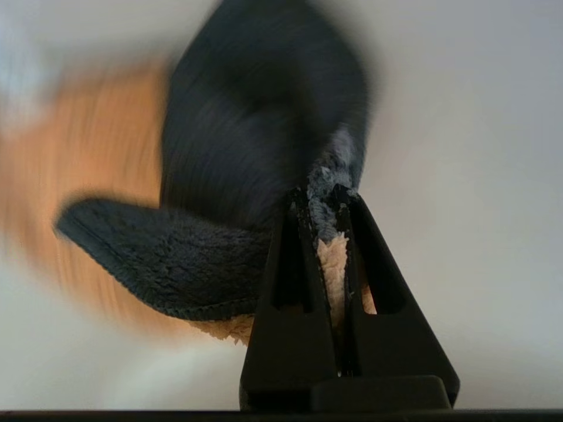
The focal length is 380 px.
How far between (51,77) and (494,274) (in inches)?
9.12

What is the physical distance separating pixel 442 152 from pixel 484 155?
0.067 feet

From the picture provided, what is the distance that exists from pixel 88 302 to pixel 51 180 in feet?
0.22

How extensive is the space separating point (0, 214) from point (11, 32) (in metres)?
0.09

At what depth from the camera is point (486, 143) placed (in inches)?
7.05

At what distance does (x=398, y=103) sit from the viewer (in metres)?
0.18

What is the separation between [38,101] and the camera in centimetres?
17.4

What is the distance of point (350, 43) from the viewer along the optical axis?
16.4cm

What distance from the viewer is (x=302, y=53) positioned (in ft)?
0.53

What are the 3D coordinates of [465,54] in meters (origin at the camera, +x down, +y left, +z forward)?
(-0.071, -0.084, 0.172)

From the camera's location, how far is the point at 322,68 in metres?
0.17

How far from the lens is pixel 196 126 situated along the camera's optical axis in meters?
0.17

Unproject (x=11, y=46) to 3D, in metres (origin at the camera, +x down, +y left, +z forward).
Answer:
(-0.072, 0.118, 0.168)

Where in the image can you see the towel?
(175, 264)

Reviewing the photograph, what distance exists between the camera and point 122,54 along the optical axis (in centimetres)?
16.8
